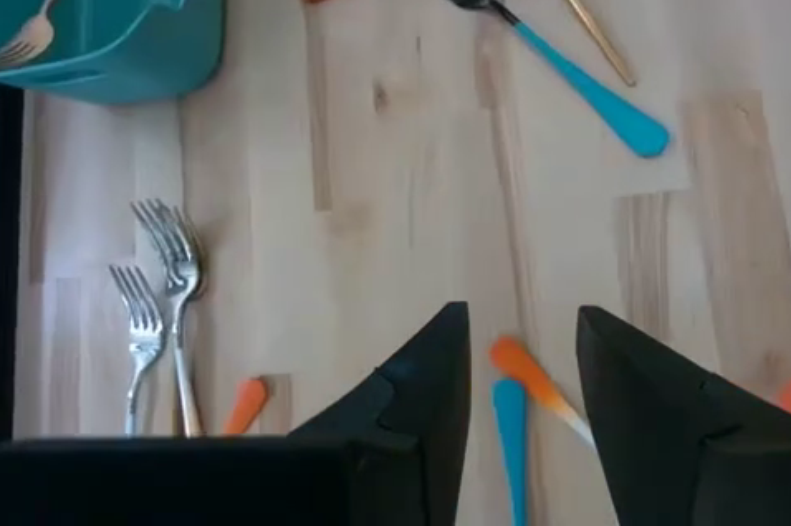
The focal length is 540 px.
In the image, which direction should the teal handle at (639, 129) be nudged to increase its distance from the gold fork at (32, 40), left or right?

Right

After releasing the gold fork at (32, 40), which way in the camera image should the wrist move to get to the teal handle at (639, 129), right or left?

Right

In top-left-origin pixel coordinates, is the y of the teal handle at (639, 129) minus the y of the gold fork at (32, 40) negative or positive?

Positive

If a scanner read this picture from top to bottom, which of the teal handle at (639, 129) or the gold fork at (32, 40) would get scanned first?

The gold fork

